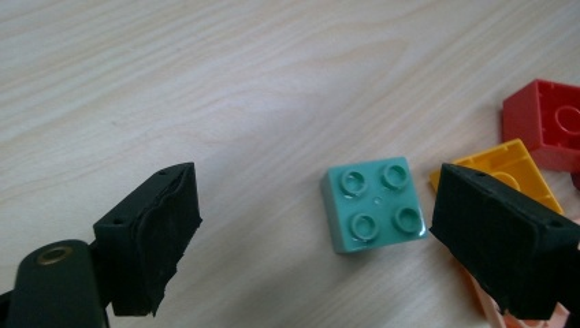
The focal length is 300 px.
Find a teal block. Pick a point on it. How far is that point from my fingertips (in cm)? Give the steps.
Where the fingertips would meet: pixel (315, 183), depth ≈ 11.4 cm
Teal block: pixel (371, 201), depth ≈ 11.1 cm
Forward = object depth - fingertip depth = 11.1 - 11.4 = -0.3 cm
Right of the fingertips ≈ 2.1 cm
Down from the fingertips ≈ 0.7 cm
Straight-line distance = √(forward² + right² + down²) = √((-0.3)² + 2.1² + 0.7²) = 2.2 cm
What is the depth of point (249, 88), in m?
0.142
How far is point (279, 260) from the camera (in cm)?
11.9
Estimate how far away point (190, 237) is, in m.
0.089
